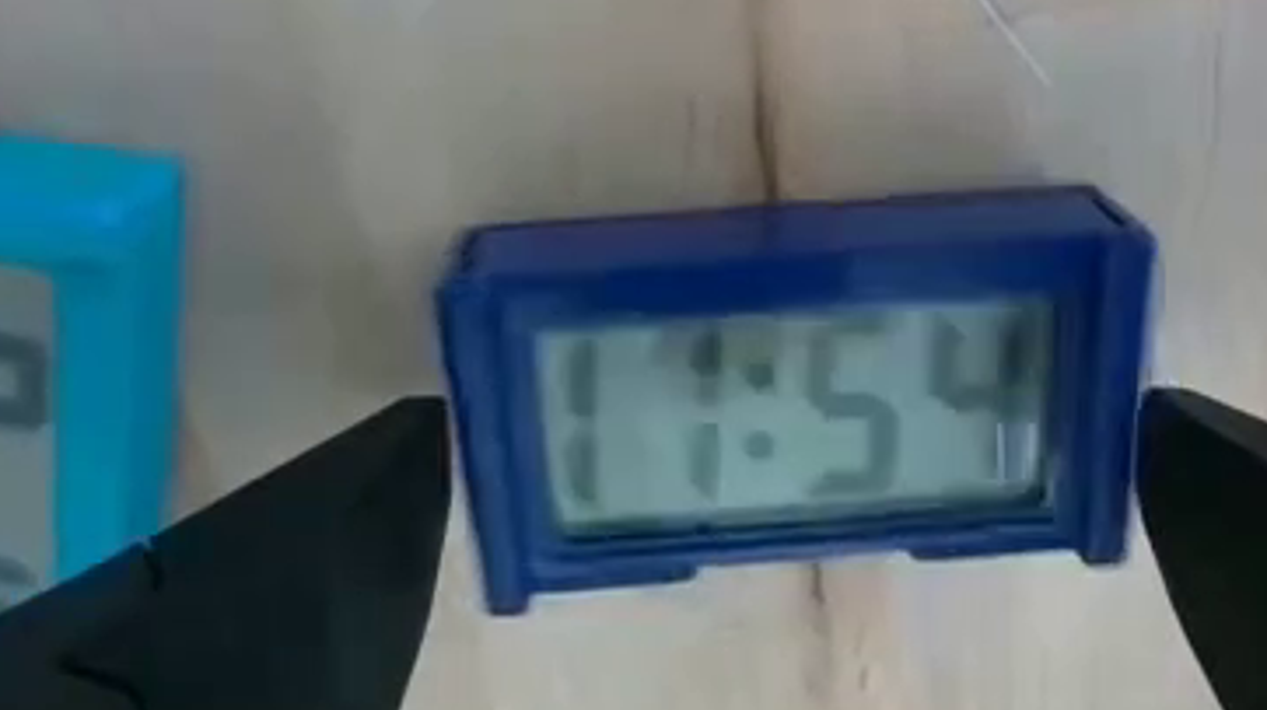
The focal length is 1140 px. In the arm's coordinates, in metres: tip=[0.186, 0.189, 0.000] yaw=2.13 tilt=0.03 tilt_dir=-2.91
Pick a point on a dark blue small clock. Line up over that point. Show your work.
Dark blue small clock: pixel (789, 445)
Where the gripper would land: (821, 454)
Error right in the image: about -0.003 m
Error up in the image: about 0.002 m
Image right, in the arm's axes = (cos(yaw), sin(yaw)) = (cos(2.13), sin(2.13)) = (-0.531, 0.848)
Image up, in the arm's axes = (-sin(yaw), cos(yaw)) = (-0.848, -0.531)
Move = error right * image right + error up * image up = -0.003 * (-0.531, 0.848) + 0.002 * (-0.848, -0.531) = (0.000, -0.004) m
Target = tip + move = (0.186, 0.189) + (0.000, -0.004) = (0.186, 0.185) m
Distance to move = sqrt(0.000^2 + (-0.004)^2) = 0.004 m
Lined up before the move (within 0.02 m)? 0.004 < 0.02, so yes
